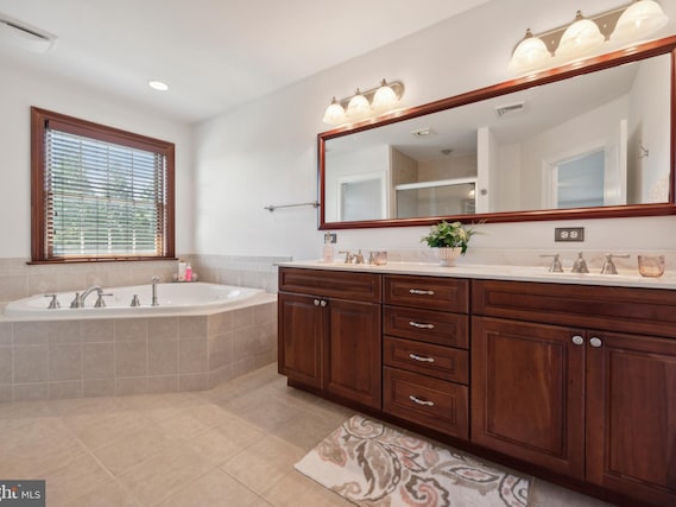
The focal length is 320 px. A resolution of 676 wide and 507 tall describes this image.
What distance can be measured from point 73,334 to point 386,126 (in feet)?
8.30

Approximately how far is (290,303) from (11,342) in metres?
1.76

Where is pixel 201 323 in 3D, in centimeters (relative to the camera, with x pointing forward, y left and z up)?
(222, 95, -49)

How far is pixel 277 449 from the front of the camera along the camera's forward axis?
1.58 meters

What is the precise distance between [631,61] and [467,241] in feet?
3.68

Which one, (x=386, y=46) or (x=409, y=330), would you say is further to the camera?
(x=386, y=46)

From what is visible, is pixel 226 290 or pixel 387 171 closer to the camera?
pixel 387 171

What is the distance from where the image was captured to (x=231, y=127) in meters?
3.34

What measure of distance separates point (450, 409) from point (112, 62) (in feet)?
11.1

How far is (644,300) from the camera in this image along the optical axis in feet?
3.51

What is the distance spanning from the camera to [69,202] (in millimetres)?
2947

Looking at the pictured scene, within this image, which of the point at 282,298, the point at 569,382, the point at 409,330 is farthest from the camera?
the point at 282,298

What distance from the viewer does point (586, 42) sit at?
1533 millimetres

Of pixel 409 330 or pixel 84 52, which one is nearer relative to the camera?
pixel 409 330

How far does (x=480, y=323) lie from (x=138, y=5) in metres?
2.62

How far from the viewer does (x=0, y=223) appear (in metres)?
2.59

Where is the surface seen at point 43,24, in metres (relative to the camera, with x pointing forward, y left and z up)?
(2.09, 1.91, 1.49)

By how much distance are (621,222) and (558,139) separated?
0.52 meters

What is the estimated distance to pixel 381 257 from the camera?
2095mm

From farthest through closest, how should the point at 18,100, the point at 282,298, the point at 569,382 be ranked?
1. the point at 18,100
2. the point at 282,298
3. the point at 569,382

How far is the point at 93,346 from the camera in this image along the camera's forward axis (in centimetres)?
211

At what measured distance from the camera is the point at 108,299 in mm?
2978

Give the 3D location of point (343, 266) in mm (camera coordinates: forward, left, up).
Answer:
(1882, -37, -79)
